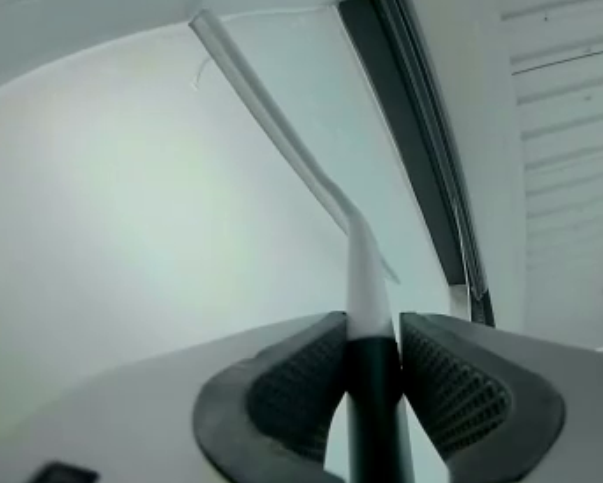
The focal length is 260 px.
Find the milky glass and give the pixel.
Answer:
(39,232)

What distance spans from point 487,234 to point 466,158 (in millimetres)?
649

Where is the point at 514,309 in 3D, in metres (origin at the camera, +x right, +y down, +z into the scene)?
(2.042, 0.797, 2.118)

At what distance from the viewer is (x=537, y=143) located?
1101 mm

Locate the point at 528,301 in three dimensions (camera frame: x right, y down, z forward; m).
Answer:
(2.327, 0.767, 2.189)

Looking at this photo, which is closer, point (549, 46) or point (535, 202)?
point (549, 46)

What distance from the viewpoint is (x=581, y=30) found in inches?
22.09

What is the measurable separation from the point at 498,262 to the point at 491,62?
1491 mm

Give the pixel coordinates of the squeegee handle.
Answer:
[377, 461]

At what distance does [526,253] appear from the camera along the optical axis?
5.733ft

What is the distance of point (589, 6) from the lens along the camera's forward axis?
44.9cm

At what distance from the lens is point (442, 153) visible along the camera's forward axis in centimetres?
39.8

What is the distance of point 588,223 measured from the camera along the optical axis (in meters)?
1.34

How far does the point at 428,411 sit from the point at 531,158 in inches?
72.46

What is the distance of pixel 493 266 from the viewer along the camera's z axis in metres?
1.72

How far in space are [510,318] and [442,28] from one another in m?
2.79

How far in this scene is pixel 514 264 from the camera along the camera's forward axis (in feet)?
5.55

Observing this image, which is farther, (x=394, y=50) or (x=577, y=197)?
(x=577, y=197)

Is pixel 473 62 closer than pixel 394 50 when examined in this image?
No
